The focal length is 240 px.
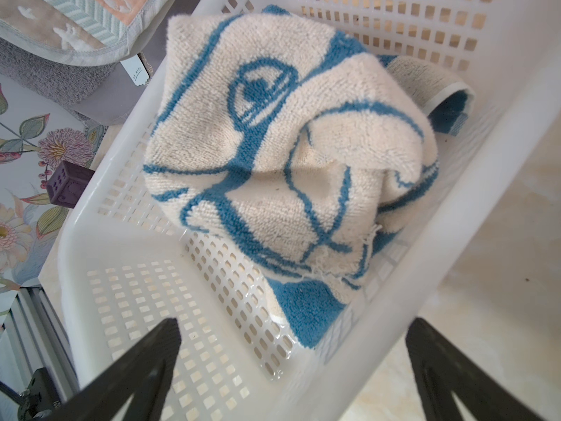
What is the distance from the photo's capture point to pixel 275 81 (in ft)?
0.373

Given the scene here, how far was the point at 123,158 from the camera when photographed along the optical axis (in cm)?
23.6

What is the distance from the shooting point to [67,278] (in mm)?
225

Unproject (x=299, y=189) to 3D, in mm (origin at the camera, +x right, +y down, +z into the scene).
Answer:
(10, -10, 118)

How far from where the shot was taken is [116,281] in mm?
244

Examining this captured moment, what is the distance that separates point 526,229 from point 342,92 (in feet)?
0.511

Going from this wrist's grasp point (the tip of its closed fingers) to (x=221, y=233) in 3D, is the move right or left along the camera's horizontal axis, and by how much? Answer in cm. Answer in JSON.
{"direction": "left", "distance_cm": 3.4}

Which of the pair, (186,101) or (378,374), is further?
(378,374)

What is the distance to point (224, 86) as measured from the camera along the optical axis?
0.117 metres

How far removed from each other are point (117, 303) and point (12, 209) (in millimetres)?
457

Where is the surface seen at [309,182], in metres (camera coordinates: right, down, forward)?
(0.015, -0.014, 0.120)

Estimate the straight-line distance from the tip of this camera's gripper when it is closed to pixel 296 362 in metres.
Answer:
0.130

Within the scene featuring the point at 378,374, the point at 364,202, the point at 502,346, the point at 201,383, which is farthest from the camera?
the point at 201,383

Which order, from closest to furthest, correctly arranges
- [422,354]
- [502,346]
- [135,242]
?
[422,354]
[502,346]
[135,242]

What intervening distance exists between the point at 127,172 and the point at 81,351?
147 millimetres

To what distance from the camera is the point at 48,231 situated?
0.539 metres

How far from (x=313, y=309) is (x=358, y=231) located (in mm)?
70

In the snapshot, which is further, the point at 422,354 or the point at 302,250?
the point at 302,250

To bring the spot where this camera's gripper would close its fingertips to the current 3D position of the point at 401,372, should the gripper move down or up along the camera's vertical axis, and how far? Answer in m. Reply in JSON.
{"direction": "down", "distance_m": 0.060}

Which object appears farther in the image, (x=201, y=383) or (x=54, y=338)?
(x=54, y=338)

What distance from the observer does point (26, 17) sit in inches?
7.90

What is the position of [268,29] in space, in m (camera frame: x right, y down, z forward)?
(-0.005, -0.079, 0.108)

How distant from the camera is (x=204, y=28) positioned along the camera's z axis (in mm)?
110

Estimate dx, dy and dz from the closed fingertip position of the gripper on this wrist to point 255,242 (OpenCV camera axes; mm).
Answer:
(-17, -33, 15)

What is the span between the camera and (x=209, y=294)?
0.877ft

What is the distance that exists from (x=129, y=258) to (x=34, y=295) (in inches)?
17.53

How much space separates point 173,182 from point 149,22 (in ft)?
0.660
